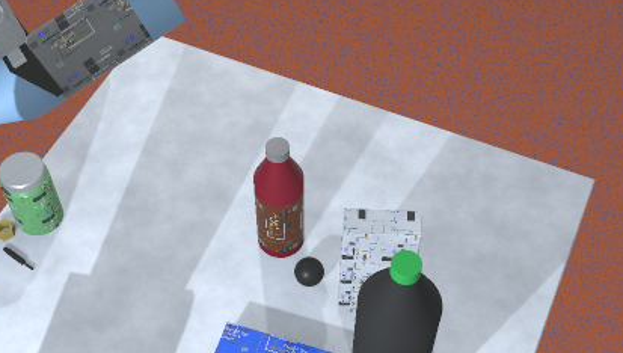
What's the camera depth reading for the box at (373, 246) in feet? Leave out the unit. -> 3.5
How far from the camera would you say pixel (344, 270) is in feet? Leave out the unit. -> 3.6
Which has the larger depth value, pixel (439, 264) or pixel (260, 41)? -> pixel (260, 41)
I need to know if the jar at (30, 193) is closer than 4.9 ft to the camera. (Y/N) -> Y
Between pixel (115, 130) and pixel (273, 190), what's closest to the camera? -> pixel (273, 190)
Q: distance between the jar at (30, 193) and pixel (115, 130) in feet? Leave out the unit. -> 0.7
